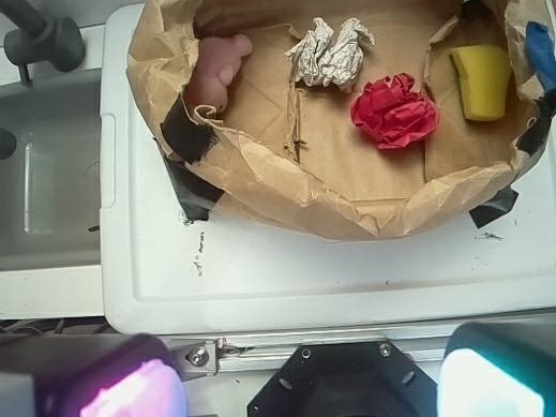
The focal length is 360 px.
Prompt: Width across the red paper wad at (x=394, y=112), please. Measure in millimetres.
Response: 45 mm

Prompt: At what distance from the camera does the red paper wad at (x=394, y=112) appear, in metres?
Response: 0.248 m

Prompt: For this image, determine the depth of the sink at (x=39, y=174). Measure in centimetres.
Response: 37.5 cm

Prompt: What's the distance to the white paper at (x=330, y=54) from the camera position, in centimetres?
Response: 25.6 cm

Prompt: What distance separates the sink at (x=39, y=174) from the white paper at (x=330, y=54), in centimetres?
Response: 34.1 cm

